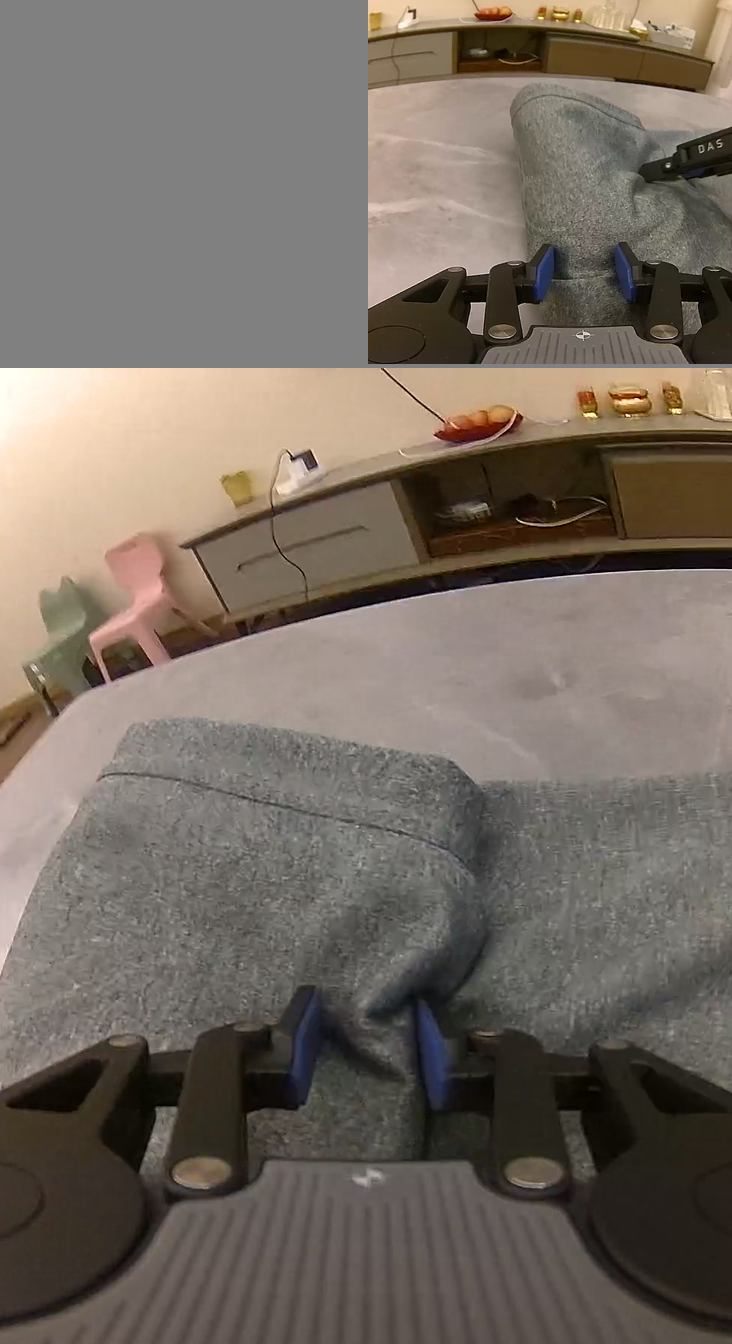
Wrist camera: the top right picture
nearer item, the grey bench seen at (397, 164) vs the spot at (533, 59): The grey bench seen at (397, 164)
nearer item, the spot at (559, 63) vs the spot at (425, 111): The spot at (425, 111)
nearer item, the spot at (525, 8) vs the spot at (473, 158): The spot at (473, 158)
